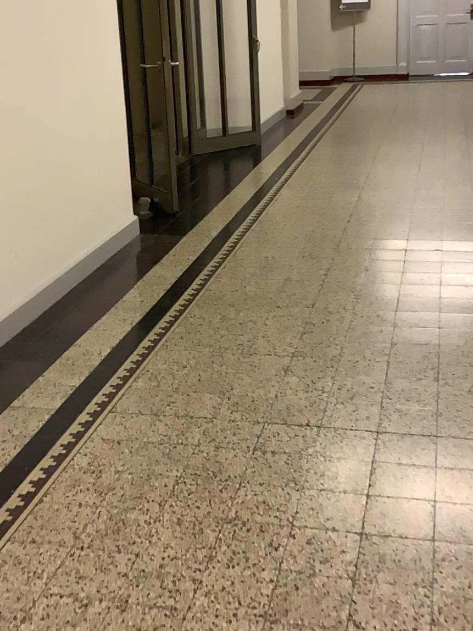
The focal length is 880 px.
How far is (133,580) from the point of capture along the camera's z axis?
7.99 ft

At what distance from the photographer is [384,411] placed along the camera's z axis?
10.8 ft

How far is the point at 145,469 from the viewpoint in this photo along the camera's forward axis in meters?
2.96

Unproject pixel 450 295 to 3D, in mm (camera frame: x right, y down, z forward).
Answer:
(1058, -98, 4369)

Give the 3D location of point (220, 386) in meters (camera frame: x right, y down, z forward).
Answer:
(-0.07, 0.28, 3.55)

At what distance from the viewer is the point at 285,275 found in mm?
4818

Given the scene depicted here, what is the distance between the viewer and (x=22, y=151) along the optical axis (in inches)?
163

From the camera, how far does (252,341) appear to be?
13.1 ft

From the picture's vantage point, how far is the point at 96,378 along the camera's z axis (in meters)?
3.68

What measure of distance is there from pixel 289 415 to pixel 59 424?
85cm

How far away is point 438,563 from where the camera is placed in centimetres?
244

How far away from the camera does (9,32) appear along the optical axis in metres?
3.95

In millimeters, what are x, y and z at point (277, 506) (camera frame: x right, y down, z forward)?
(124, 573, 2733)
